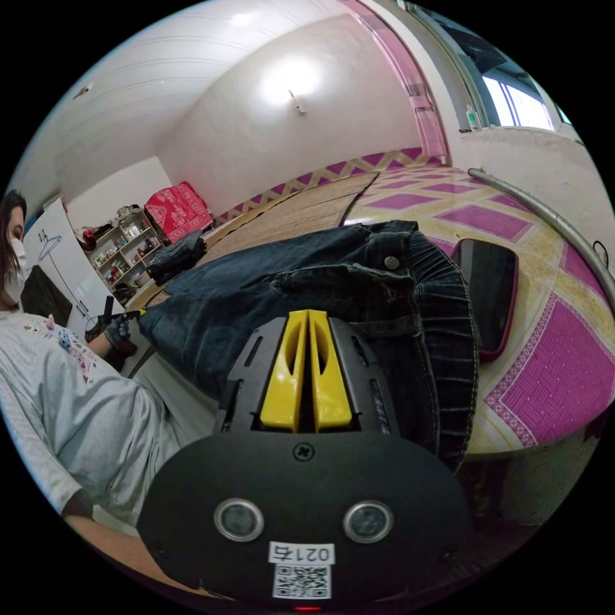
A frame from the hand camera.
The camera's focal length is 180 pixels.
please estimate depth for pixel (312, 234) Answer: Estimated at 457 millimeters.
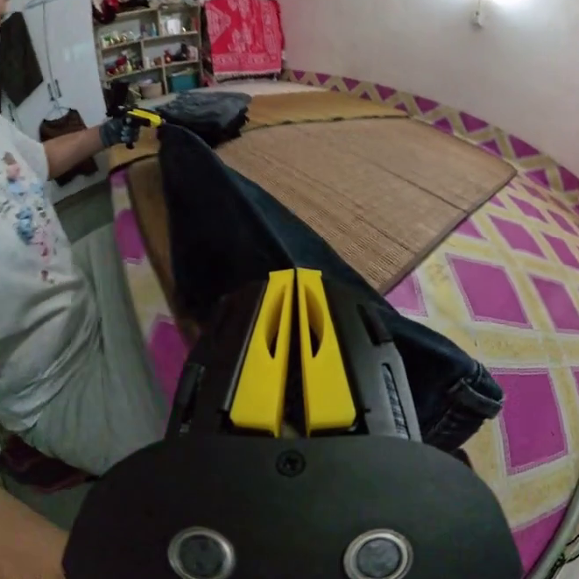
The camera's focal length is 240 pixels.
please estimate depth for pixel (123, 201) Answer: Estimated at 729 millimeters.
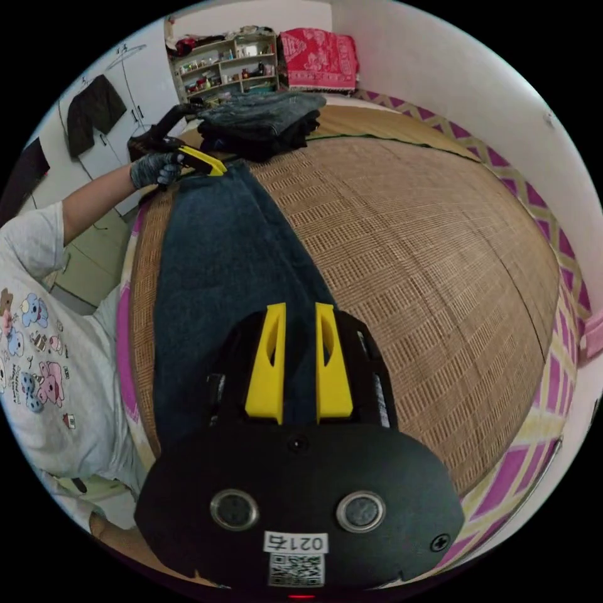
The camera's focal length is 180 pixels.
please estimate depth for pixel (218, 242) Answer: Estimated at 281 millimeters.
